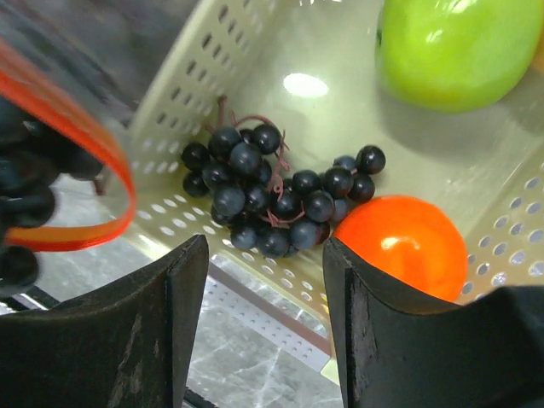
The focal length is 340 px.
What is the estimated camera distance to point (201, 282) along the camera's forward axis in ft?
0.45

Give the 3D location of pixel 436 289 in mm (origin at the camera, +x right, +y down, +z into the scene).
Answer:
(90, 47, 180)

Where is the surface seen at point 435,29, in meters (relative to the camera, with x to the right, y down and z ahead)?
(0.075, -0.080, 0.151)

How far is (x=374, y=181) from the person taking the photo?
0.23 m

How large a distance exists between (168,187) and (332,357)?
140mm

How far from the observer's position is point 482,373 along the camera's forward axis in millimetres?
40

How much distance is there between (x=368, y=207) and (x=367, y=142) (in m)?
0.05

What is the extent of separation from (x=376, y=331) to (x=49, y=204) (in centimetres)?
12.2

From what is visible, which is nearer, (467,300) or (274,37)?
(467,300)

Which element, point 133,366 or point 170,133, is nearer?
point 133,366

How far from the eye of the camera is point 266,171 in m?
0.20

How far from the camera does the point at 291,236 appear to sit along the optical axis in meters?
0.20

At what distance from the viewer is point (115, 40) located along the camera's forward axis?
9.03 inches

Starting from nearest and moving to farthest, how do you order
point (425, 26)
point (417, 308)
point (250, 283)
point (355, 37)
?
1. point (417, 308)
2. point (425, 26)
3. point (250, 283)
4. point (355, 37)

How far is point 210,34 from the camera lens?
16.0cm

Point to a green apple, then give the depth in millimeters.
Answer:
(455, 46), 150 millimeters

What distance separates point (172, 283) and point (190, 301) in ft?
0.08

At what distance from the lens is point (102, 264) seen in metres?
0.27
